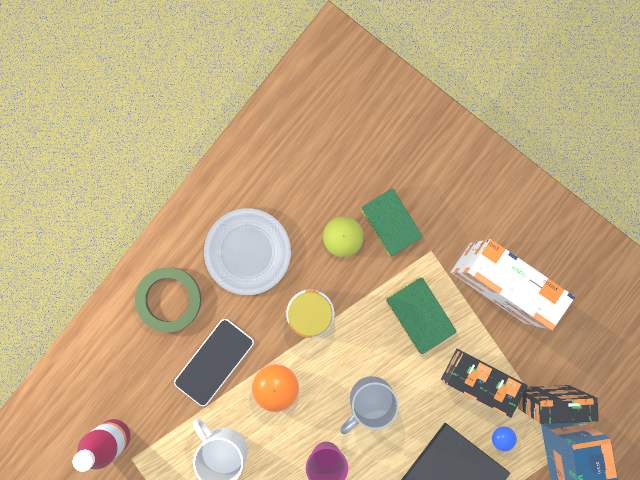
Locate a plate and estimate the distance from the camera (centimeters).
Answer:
(247, 251), 174.4 centimeters

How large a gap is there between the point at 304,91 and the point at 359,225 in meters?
0.26

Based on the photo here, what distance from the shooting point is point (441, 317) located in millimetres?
1715

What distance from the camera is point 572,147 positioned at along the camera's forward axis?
2407mm

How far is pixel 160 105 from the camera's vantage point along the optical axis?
240.5 cm

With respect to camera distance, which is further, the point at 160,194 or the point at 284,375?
the point at 160,194

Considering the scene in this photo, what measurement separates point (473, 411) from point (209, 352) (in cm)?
47.1

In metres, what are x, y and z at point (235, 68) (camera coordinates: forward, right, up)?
(2.409, -0.204, 0.414)

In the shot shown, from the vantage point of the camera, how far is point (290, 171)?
175.3cm

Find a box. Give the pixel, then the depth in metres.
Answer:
(484, 383), 1.664 metres

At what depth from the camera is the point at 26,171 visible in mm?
2399

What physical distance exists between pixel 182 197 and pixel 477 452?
2.211 ft

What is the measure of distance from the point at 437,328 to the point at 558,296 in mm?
250

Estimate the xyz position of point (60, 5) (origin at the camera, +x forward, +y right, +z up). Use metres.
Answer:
(2.412, -0.626, 0.566)

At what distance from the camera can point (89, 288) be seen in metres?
2.39

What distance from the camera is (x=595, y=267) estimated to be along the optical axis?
5.741ft

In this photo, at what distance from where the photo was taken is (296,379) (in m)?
1.70
